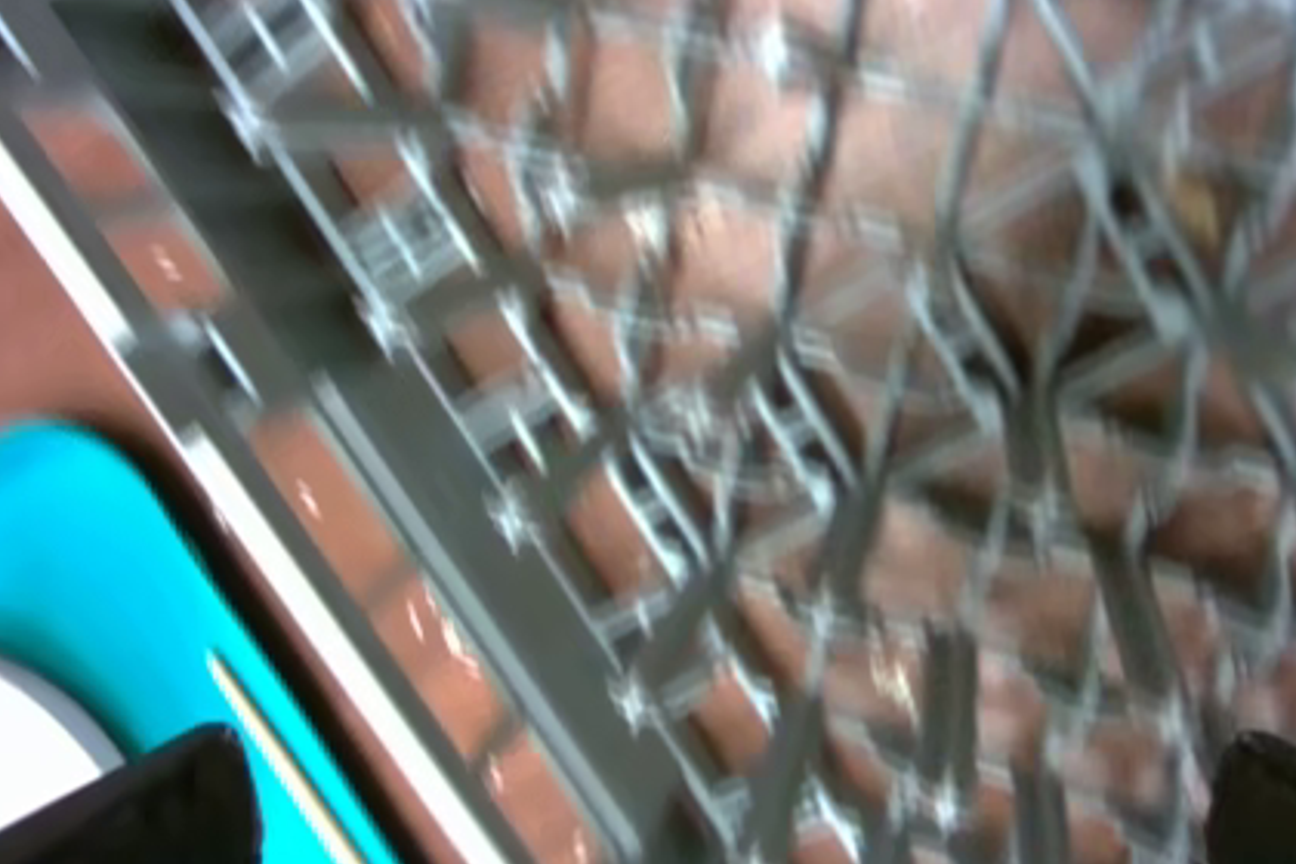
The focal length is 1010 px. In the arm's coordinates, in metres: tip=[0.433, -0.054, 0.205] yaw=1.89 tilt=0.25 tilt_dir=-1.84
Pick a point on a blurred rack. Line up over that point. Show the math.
Blurred rack: at (988, 328)
Spot straight below the gripper: (880, 344)
Offset right in the picture: about 0.029 m
Offset up in the picture: about 0.006 m
Picture right, in the arm's axes = (cos(yaw), sin(yaw)) = (cos(1.89), sin(1.89)) = (-0.314, 0.949)
Picture up, in the arm's axes = (-sin(yaw), cos(yaw)) = (-0.949, -0.314)
Move = offset right * picture right + offset up * picture up = 0.029 * (-0.314, 0.949) + 0.006 * (-0.949, -0.314) = (-0.015, 0.026) m
Target = tip + move = (0.433, -0.054) + (-0.015, 0.026) = (0.418, -0.028) m
Length of the move = sqrt((-0.015)^2 + 0.026^2) = 0.030 m
Lined up already (within 0.02 m)? 0.030 >= 0.02, so no
